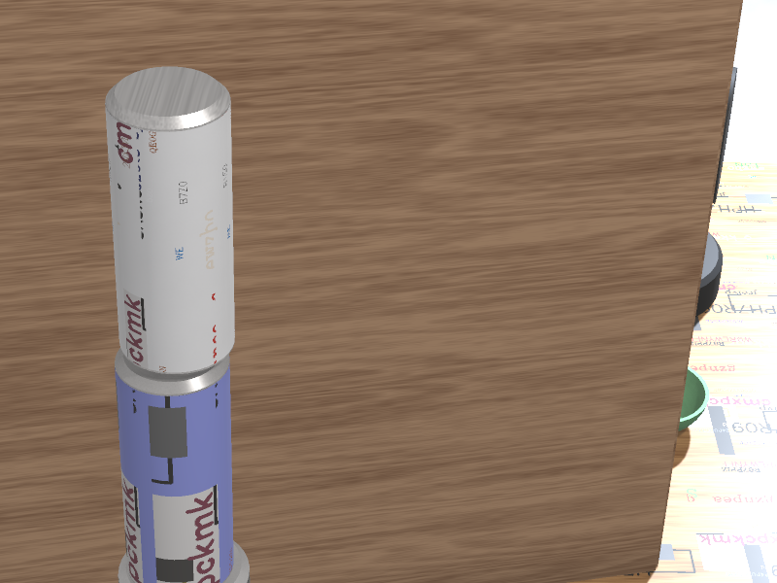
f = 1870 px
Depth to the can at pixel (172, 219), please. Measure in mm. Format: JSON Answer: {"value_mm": 800}
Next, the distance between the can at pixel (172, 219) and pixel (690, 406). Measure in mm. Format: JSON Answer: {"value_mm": 658}
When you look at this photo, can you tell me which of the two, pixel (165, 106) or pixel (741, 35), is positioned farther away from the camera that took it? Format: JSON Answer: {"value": "pixel (741, 35)"}
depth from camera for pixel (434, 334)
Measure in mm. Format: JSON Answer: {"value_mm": 1084}
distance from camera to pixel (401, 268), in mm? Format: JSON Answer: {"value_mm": 1052}
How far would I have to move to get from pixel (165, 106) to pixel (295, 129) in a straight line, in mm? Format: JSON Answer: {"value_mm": 209}
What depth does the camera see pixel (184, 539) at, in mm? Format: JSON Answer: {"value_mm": 896}
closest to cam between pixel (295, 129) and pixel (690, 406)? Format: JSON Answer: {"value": "pixel (295, 129)"}
